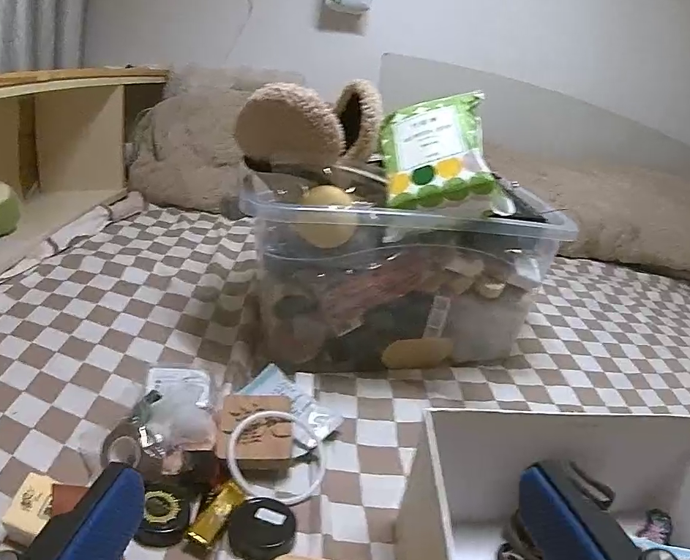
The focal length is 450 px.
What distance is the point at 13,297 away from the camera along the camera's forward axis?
1.641 ft

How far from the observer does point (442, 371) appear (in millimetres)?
530

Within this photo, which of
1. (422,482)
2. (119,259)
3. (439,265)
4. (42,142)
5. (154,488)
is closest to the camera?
(422,482)

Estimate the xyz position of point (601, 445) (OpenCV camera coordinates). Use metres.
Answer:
(0.197, 0.119, 0.284)

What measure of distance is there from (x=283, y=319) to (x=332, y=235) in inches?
4.34

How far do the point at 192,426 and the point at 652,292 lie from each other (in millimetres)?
988

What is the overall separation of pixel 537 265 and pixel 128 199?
0.765m

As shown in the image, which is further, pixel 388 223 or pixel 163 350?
pixel 163 350

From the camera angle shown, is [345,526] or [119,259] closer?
[345,526]

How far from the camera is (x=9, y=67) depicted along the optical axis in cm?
77.0

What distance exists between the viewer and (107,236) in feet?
2.404

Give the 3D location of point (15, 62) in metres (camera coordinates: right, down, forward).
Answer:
(-0.774, -0.562, 0.777)

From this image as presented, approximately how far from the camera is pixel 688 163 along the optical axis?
1185mm

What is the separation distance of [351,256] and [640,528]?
15.07 inches

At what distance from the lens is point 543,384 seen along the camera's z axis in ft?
1.693

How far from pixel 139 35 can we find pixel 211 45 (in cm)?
23.3

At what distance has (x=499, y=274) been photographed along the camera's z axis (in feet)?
1.632

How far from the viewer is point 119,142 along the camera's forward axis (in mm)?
890

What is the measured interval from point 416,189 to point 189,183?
0.633 meters

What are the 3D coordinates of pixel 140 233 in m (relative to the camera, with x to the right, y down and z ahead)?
(-0.372, -0.093, 0.763)

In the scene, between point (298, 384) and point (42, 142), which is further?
point (42, 142)

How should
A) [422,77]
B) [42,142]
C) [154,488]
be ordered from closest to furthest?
[154,488] → [42,142] → [422,77]

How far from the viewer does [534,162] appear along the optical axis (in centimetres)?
105.6
